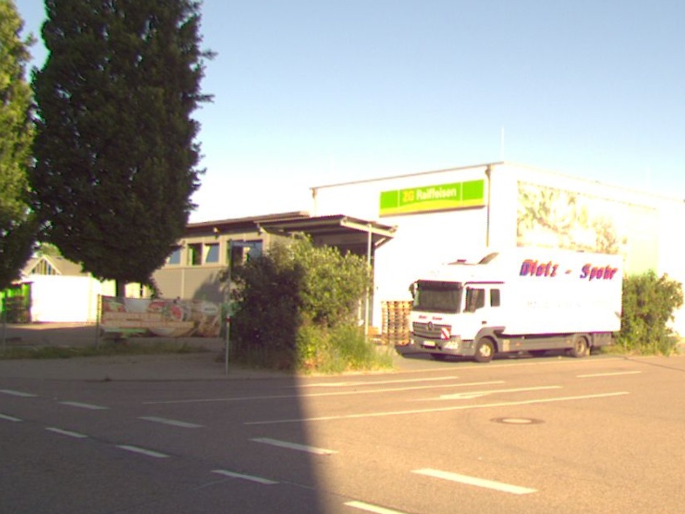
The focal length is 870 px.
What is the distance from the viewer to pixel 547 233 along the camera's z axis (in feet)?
132

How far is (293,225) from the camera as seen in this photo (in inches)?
1980

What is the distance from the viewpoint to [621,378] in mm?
24448

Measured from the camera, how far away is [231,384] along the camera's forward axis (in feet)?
72.1

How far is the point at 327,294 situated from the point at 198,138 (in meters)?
8.56

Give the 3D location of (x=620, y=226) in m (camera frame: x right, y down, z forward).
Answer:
(14.46, -1.62, 43.80)

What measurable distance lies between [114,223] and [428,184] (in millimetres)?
18511

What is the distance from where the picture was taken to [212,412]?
49.8 ft

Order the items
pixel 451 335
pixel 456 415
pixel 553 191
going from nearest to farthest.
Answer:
1. pixel 456 415
2. pixel 451 335
3. pixel 553 191

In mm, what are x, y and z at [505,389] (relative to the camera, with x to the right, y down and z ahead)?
(3891, 3104, 20524)

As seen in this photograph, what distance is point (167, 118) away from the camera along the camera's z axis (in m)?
28.7

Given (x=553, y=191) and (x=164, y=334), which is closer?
(x=164, y=334)

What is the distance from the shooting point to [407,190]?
43.8m

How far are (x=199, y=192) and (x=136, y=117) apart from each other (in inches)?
148

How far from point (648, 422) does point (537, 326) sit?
47.0 feet

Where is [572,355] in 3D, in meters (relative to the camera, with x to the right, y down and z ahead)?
(7.86, 3.32, 29.00)

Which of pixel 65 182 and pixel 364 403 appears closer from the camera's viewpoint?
pixel 364 403

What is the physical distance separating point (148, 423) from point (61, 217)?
15766mm

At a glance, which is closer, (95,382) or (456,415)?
(456,415)

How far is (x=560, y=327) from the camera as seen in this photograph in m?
28.3

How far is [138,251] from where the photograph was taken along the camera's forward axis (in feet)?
92.5

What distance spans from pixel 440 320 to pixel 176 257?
896 centimetres

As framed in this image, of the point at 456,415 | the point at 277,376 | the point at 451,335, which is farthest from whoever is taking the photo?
the point at 451,335
